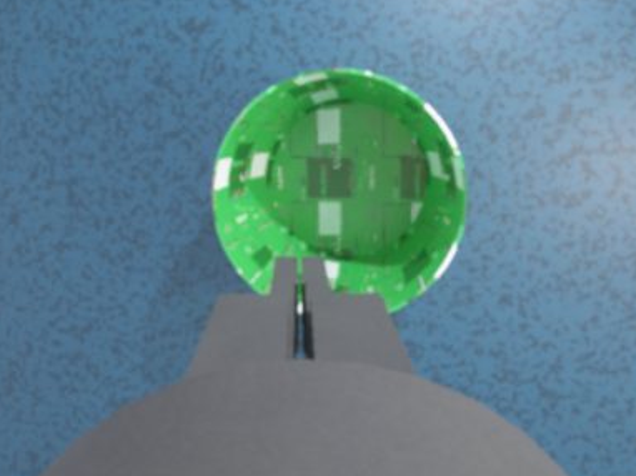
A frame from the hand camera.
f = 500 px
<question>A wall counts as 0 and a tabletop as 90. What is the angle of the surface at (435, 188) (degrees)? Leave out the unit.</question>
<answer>10</answer>
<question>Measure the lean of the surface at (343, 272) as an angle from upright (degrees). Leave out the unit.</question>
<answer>9</answer>
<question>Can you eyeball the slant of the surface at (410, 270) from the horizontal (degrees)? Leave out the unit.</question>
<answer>87</answer>
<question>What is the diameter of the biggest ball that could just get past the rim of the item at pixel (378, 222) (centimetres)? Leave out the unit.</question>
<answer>17.1</answer>
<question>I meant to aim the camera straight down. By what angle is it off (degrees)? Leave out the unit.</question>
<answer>14</answer>
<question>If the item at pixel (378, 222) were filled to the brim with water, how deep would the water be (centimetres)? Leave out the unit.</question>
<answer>13.3</answer>
